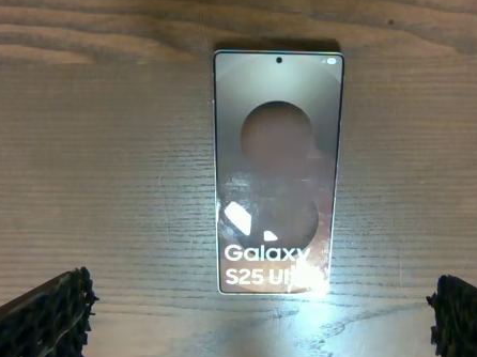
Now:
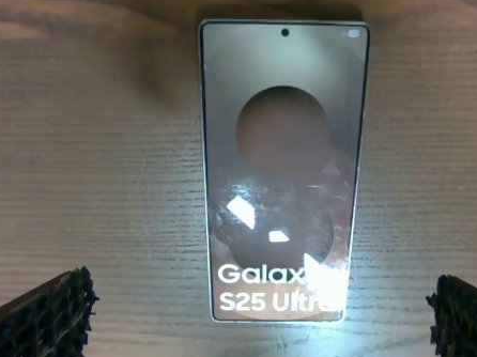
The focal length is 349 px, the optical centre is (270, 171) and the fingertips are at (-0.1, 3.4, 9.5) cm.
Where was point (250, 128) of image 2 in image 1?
[252, 135]
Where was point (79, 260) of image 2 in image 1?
[108, 243]
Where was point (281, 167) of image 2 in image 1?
[276, 165]
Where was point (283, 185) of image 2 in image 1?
[277, 179]
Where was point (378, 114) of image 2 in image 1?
[352, 123]
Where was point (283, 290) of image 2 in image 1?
[278, 266]
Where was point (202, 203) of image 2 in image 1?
[212, 195]
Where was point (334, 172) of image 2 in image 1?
[318, 169]
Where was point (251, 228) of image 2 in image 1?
[251, 215]
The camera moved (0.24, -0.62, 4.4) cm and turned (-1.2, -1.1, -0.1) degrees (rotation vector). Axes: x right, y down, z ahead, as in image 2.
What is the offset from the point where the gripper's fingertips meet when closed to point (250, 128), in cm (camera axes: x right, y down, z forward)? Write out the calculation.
Same point in image 1: (252, 135)
Lens distortion: small
Corrected for the turn = (252, 135) rotated by (1.2, 1.1, 0.1) degrees = (259, 128)
Parallax in x = 259 - 250 = 9 px, too small to triangulate
Depth by eye ≈ 16.4 cm
Right of the camera = (x - centre x) * depth / focal length = (250 - 270) * 16.4 / 349 = -0.9 cm
Down from the camera = (y - centre y) * depth / focal length = (128 - 171) * 16.4 / 349 = -2.0 cm
From the fingertips = (right, down, depth) - fingertips = (-0.9, -2.0, 16.4) - (-0.1, 3.4, 9.5) = (-0.8, -5.4, 6.9) cm
Between the fingers? no
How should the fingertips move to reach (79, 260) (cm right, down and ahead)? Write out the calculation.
Same point in image 1: (108, 243)
Lens distortion: small
Corrected for the turn = (108, 243) rotated by (1.2, 1.1, 0.1) degrees = (117, 235)
Parallax in x = 117 - 79 = 38 px
Pixels from centre = 117 - 270 = -153 px
Depth = (focal length * move right - pixels from centre * move ahead) / parallax = (349 * 0.24 - (-153) * 4.4) / 38 = (83.76 - (-673.2)) / 38 = 756.96 / 38 = 19.9 cm
Right of the camera = (x - centre x) * depth / focal length = (79 - 270) * 19.9 / 349 = -10.9 cm
Down from the camera = (y - centre y) * depth / focal length = (260 - 171) * 19.9 / 349 = 5.1 cm
From the fingertips = (right, down, depth) - fingertips = (-10.9, 5.1, 19.9) - (-0.1, 3.4, 9.5) = (-10.8, 1.7, 10.4) cm
Between the fingers? no
